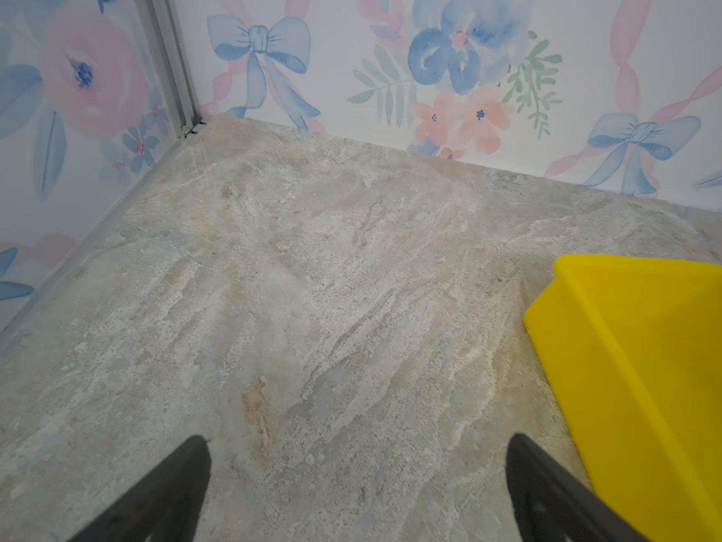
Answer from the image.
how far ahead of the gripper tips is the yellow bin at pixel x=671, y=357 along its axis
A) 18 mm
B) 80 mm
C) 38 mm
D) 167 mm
D
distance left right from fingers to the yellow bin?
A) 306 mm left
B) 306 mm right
B
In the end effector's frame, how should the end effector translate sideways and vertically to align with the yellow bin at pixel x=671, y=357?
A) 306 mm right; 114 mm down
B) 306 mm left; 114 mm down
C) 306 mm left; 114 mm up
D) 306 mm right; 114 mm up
A
